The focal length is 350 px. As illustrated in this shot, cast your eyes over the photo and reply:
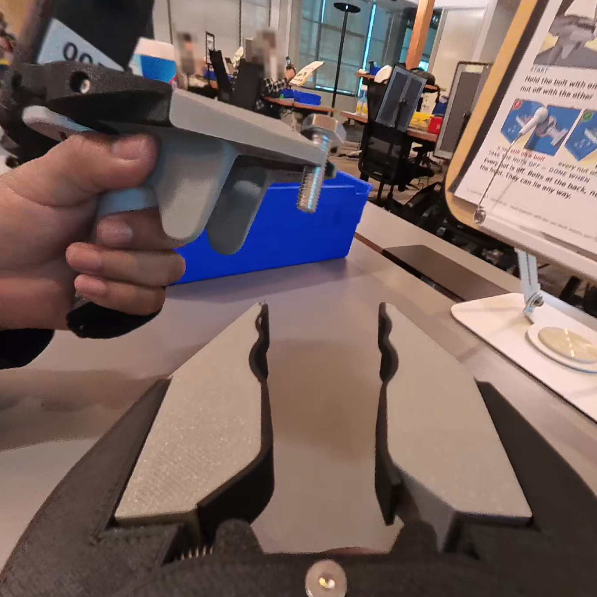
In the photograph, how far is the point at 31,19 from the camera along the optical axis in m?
0.207

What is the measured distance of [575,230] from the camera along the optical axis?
273mm

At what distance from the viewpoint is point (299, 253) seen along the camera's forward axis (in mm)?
469

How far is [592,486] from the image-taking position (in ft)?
0.730

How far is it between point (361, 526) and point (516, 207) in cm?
29.3

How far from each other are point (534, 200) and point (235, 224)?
26.3 cm

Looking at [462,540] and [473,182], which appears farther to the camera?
[473,182]

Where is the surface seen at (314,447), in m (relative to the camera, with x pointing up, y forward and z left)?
(-0.103, 0.231, -0.012)

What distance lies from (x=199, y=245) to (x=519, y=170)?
312 millimetres

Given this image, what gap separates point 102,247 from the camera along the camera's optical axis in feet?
0.622

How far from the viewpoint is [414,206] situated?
9.587 feet

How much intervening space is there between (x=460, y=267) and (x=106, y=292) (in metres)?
0.510

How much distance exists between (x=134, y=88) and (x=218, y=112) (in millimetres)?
34

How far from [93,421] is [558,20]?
18.37 inches

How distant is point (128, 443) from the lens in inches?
2.95

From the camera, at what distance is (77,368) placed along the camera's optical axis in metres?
0.277

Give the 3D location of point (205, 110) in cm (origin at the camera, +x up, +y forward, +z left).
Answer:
(7.4, 15.6, 3.6)

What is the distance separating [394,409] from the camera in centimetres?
8.0

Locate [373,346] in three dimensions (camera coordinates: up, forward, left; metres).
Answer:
(-0.049, 0.341, -0.076)
